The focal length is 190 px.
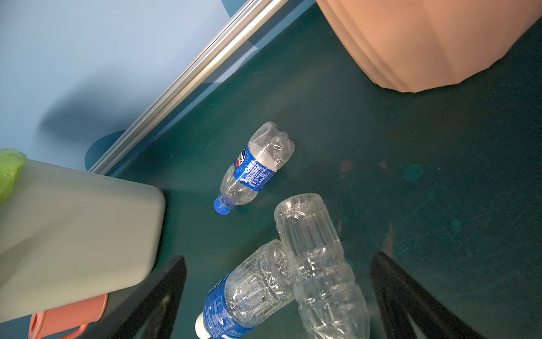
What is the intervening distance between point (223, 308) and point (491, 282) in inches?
9.85

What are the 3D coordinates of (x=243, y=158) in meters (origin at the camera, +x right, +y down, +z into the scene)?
(-0.041, 0.004, 0.271)

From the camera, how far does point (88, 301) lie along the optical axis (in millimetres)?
480

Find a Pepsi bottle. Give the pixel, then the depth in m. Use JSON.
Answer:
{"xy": [251, 167], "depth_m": 0.263}

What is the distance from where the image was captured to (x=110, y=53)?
0.363 meters

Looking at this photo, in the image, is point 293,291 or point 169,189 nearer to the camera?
point 293,291

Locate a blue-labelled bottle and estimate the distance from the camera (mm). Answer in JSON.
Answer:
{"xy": [246, 295], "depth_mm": 210}

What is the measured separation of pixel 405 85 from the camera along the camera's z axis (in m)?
0.202

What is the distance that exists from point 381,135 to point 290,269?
17.5 cm

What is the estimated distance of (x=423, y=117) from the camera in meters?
0.208

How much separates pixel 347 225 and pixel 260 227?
12.9cm

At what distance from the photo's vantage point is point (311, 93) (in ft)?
0.990

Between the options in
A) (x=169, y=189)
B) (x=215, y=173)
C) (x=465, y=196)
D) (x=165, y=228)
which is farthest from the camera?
(x=169, y=189)

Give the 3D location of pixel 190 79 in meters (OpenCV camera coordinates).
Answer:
(-0.161, -0.140, 0.376)

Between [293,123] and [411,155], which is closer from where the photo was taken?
[411,155]

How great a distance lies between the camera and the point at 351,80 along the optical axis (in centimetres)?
26.9

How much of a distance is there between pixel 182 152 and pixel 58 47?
0.895 feet

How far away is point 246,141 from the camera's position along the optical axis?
14.16 inches

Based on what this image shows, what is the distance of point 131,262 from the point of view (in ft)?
1.225
